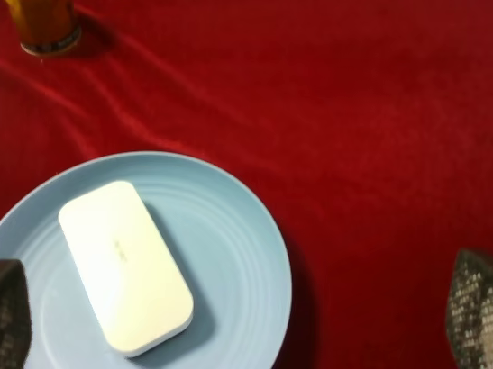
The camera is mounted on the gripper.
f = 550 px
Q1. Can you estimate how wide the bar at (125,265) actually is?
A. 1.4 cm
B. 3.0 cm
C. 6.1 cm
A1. C.

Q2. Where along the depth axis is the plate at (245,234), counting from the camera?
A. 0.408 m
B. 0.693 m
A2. A.

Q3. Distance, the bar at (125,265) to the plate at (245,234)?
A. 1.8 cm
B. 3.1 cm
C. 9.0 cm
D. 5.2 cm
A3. C.

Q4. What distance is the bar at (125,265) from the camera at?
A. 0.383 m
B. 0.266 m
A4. A.

